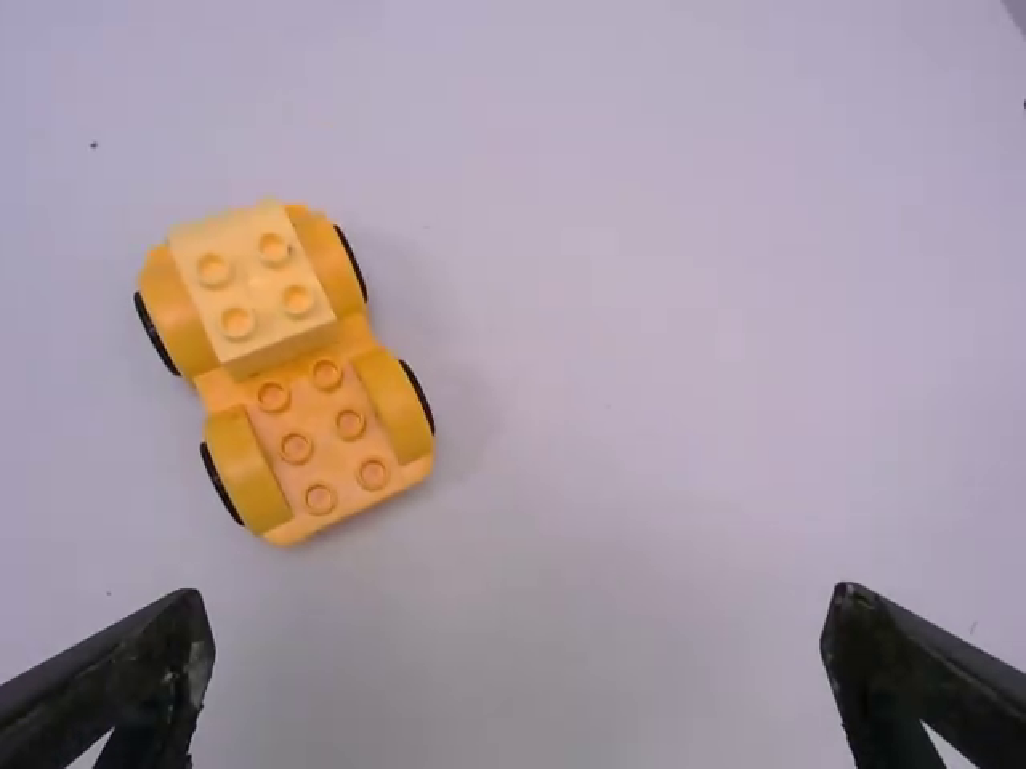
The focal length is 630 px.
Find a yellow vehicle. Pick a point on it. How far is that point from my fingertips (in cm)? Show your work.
Where the fingertips would meet: at (519, 622), depth ≈ 9.5 cm
Yellow vehicle: at (297, 377), depth ≈ 18.0 cm
Ahead = object depth - fingertip depth = 18.0 - 9.5 = 8.5 cm
Right of the fingertips ≈ -6.3 cm
Down from the fingertips ≈ -3.9 cm
Straight-line distance = sqrt(ahead^2 + right^2 + down^2) = sqrt(8.5^2 + (-6.3)^2 + (-3.9)^2) = 11.3 cm
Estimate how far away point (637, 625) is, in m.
0.205
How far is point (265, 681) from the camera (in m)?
0.177
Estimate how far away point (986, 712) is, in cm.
6.3
